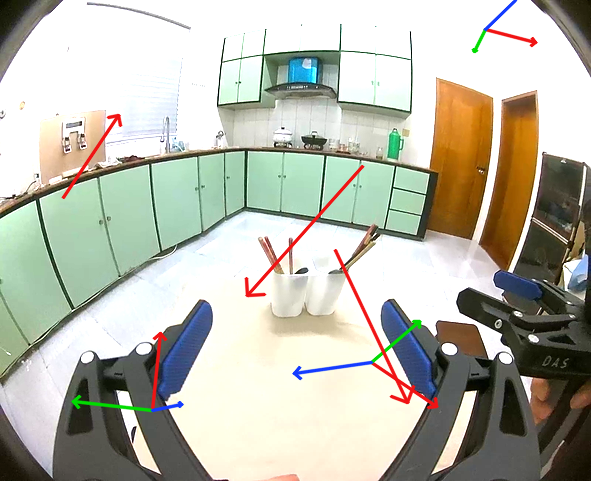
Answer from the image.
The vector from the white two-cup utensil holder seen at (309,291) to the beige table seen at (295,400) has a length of 0.21 m.
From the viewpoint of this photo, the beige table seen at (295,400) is 0.28 m away.
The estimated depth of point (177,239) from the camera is 1.68 m.
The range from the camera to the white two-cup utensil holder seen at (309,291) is 0.43 m.
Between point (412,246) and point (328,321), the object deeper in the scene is point (412,246).
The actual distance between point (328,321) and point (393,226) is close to 2.06 m.
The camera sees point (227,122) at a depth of 2.74 m.
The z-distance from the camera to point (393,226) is 2.24 m.
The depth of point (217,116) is 2.51 m.
